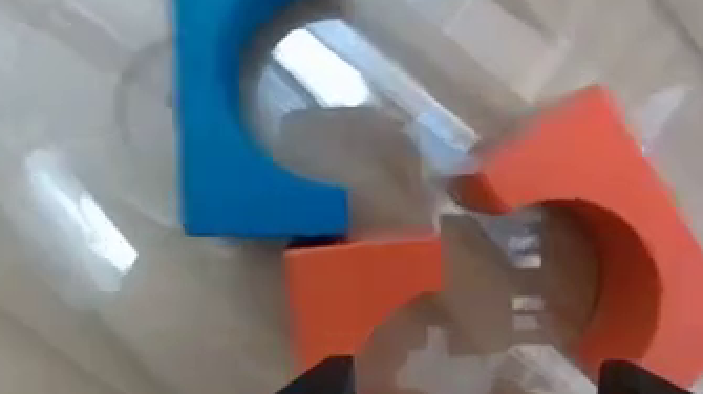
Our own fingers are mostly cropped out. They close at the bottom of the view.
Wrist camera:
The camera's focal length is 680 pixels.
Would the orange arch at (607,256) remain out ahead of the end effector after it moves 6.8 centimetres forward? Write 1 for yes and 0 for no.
0
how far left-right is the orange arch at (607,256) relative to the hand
3.2 centimetres to the right
